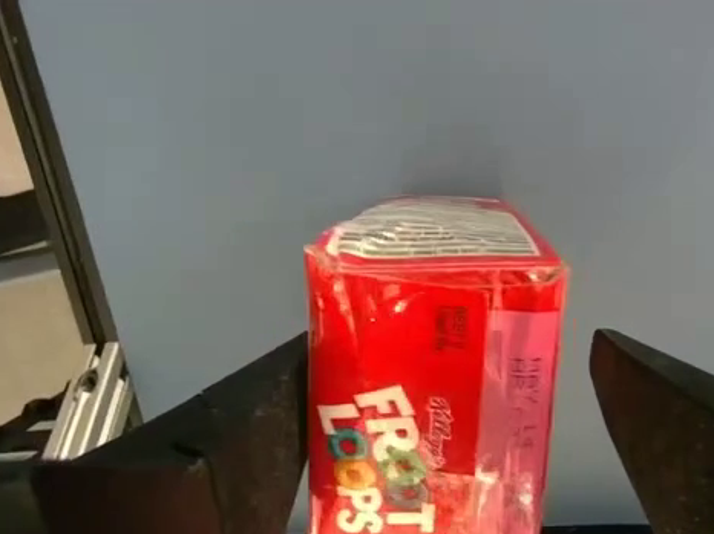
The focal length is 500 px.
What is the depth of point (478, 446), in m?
0.082
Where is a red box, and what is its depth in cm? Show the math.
Location: (429, 381)
Endpoints: (310, 373), (556, 373)
Span in the image = 556 - 310 = 246 px
Physical span ≈ 4.1 cm
Depth = focal length · physical span / span in the image = 500 · 4.1 / 246 = 8.3 cm
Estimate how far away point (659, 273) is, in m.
0.194
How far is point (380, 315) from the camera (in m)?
0.078
